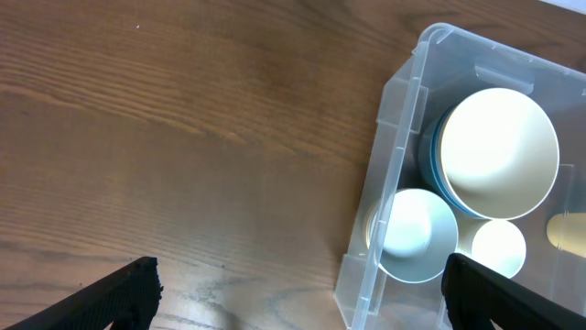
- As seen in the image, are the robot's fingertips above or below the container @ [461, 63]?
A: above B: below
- B: below
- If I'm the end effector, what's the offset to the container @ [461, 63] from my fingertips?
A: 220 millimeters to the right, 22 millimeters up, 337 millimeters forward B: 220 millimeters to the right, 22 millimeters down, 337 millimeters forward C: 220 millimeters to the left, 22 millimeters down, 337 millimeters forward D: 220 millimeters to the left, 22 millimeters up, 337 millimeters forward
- A: 220 millimeters to the right, 22 millimeters up, 337 millimeters forward
